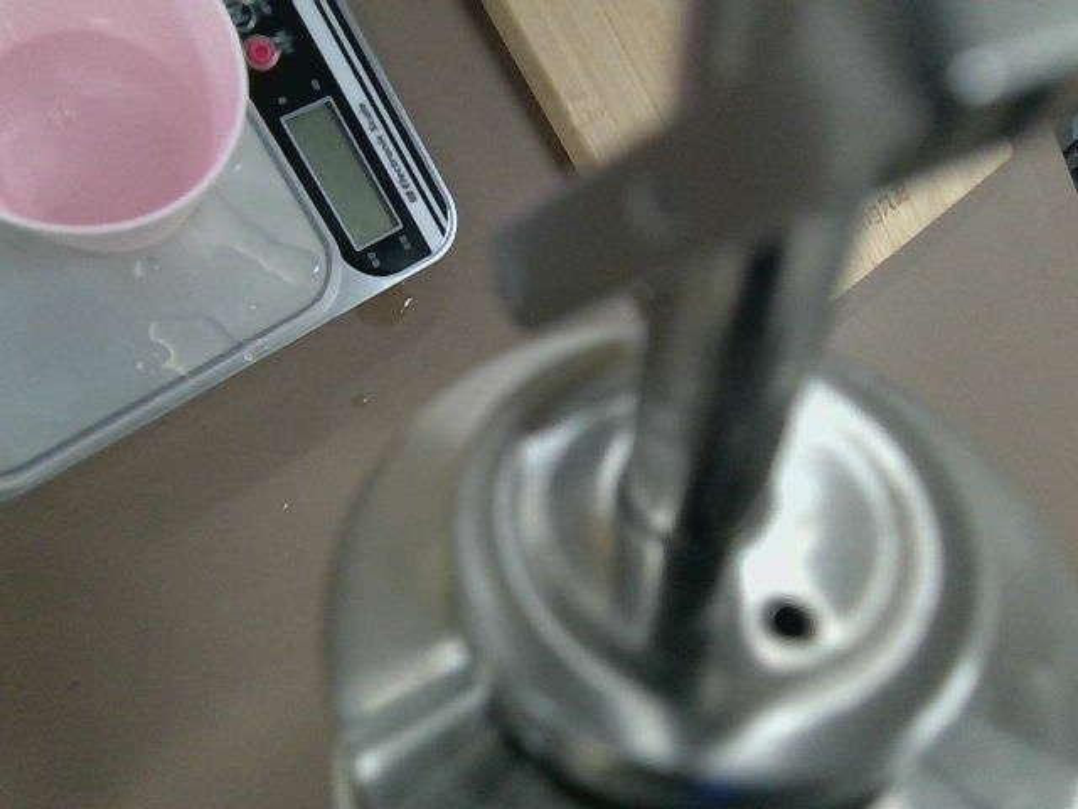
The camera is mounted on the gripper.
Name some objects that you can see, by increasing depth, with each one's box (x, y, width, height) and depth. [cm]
1. pink plastic cup: [0, 0, 248, 253], 24.0 cm
2. electronic kitchen scale: [0, 0, 455, 499], 29.5 cm
3. wooden cutting board: [483, 0, 528, 288], 34.2 cm

